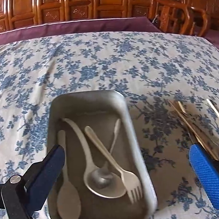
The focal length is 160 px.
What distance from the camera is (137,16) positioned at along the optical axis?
1120 millimetres

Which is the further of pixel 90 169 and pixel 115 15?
pixel 115 15

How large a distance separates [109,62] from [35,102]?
22.7 centimetres

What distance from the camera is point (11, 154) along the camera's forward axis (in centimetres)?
23.9

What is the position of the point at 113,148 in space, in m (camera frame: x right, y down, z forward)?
(0.006, 0.064, 0.258)

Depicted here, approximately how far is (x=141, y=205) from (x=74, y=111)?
19.4 cm

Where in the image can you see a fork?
[128,179]

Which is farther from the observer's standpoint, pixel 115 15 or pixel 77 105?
pixel 115 15

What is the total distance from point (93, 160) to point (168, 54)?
41.8 centimetres

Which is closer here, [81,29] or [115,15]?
[81,29]

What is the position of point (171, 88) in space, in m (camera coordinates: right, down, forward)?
(0.148, -0.050, 0.367)

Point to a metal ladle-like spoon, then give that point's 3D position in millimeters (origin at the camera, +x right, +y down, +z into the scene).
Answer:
(101,181), at (-11, 94, 194)

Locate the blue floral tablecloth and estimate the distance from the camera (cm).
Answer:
[101, 64], 42.7 cm

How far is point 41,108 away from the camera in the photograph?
312 millimetres

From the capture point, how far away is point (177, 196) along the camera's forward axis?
0.654 ft

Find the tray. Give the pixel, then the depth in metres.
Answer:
[136,148], 0.211 metres

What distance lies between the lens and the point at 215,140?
0.263 m

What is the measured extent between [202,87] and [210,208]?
12.18 inches

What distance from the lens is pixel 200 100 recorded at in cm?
33.9

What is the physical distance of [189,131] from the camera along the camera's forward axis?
27.6 cm

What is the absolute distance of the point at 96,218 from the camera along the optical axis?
0.180m
